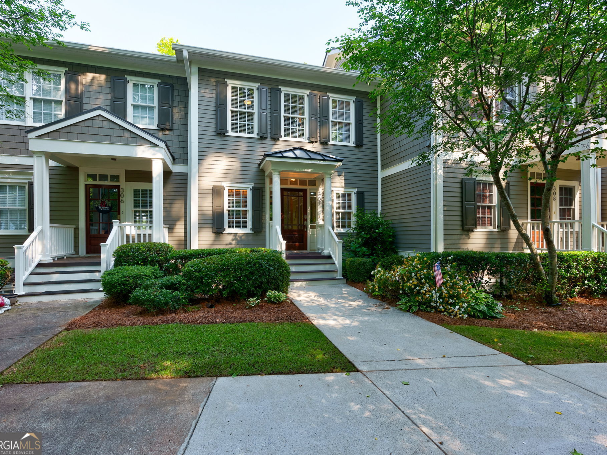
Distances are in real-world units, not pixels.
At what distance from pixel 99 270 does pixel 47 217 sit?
1722 millimetres

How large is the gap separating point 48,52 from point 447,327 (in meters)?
11.7

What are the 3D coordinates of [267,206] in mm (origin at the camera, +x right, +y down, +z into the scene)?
(-1086, -664, 9836)

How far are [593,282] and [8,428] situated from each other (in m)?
9.69

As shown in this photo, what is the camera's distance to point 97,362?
11.4ft

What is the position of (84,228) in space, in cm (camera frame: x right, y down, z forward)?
(-623, 2, 929)

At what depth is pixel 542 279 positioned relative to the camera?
6262 millimetres

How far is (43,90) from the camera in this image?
29.3ft

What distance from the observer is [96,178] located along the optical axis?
31.0 feet

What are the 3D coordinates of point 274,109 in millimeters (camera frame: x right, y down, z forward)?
(-882, -3653, 9843)

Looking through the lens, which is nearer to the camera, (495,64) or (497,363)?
(497,363)

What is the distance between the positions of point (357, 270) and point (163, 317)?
15.6 feet

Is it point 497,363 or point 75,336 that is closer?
point 497,363

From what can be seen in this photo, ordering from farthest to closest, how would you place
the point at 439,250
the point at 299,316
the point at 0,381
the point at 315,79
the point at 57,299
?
the point at 315,79 → the point at 439,250 → the point at 57,299 → the point at 299,316 → the point at 0,381

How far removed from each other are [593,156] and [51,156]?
522 inches

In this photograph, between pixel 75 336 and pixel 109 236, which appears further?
pixel 109 236

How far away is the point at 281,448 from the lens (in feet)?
6.83

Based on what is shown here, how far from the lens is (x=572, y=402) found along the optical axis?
2575 mm

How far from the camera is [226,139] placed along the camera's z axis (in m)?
9.58

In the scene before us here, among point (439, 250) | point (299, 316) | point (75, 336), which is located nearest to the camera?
point (75, 336)

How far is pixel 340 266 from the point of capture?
28.2 ft

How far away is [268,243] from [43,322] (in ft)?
18.3

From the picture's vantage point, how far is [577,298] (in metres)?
6.81
